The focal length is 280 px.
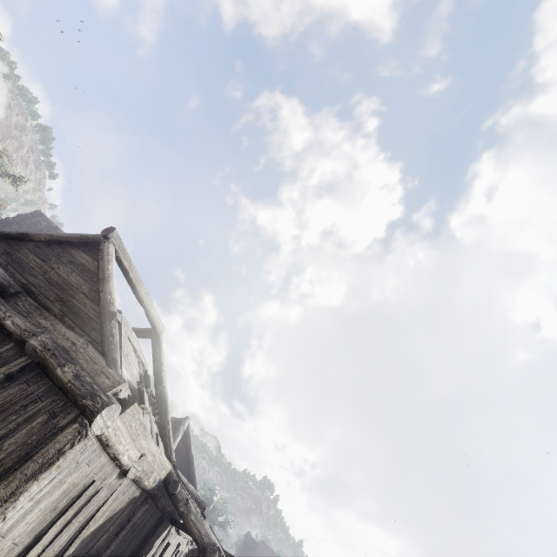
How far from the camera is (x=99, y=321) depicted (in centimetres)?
663

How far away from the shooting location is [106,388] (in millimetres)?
5395

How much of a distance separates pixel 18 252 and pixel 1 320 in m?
3.06

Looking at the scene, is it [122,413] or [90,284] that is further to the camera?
[90,284]

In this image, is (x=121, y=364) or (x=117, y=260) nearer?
(x=121, y=364)

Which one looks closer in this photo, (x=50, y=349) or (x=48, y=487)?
(x=48, y=487)

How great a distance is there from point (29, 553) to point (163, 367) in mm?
6159

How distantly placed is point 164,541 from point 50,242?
11791 millimetres

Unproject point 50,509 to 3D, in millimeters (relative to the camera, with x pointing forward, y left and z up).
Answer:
(4922, 4037, -4084)

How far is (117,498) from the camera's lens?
668cm

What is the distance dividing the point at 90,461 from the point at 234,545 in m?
60.3

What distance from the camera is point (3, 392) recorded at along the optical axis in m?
5.04

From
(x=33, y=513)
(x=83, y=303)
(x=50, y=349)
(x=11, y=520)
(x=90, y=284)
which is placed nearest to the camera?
(x=11, y=520)

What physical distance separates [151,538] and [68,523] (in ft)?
17.4

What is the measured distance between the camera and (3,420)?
466 centimetres

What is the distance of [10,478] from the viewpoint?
406cm

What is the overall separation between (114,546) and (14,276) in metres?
7.65

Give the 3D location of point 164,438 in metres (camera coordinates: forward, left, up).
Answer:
(8.91, 3.64, -5.11)

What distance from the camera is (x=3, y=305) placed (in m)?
6.62

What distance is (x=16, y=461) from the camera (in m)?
4.27

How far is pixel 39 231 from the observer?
22.7 m

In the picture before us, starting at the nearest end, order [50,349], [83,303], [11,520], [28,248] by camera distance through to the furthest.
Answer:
[11,520], [50,349], [83,303], [28,248]

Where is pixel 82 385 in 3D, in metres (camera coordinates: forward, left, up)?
(5.27, 3.71, -2.02)
